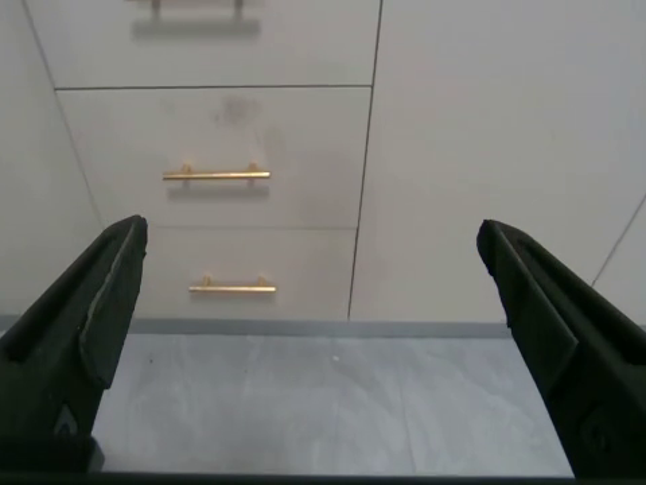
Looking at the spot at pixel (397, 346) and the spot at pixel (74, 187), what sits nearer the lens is the spot at pixel (74, 187).
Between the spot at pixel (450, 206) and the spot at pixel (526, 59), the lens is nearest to the spot at pixel (526, 59).
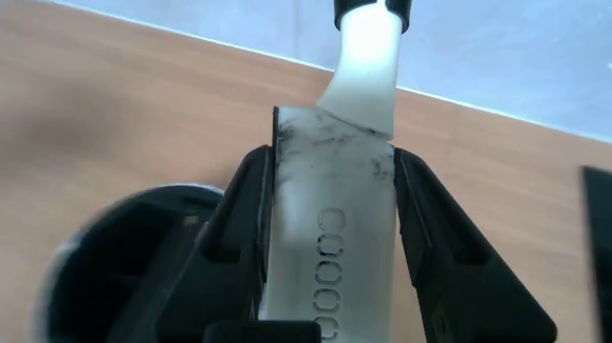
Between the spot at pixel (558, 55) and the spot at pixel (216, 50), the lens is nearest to the spot at pixel (558, 55).
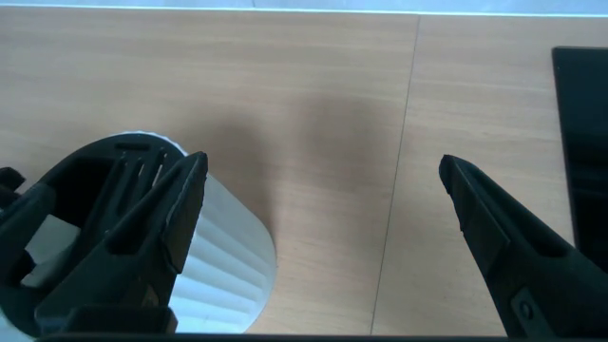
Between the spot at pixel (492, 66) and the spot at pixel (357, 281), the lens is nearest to the spot at pixel (357, 281).
